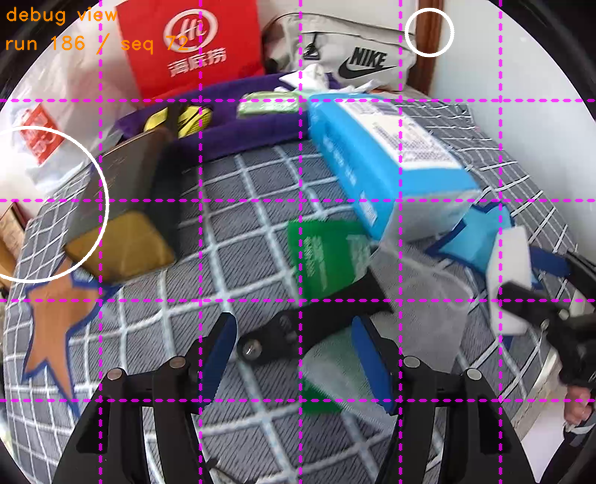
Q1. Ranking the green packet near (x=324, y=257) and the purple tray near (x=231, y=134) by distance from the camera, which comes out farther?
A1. My answer is the purple tray.

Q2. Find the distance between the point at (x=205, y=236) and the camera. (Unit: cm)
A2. That's 16.5 cm.

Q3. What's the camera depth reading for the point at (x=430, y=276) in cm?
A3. Its depth is about 14.0 cm.

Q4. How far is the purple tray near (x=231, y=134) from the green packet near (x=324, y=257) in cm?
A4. Close to 15.5 cm.

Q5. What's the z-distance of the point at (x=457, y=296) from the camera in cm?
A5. Looks like 13.3 cm.

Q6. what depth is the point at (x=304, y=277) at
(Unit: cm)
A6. 14.5 cm or so.

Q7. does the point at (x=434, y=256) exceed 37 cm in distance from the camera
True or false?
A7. False

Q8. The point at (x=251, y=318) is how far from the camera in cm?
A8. It's roughly 13.3 cm from the lens.

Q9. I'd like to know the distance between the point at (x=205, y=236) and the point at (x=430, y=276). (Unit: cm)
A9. About 16.7 cm apart.

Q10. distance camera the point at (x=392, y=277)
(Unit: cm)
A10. It's 14.0 cm away.

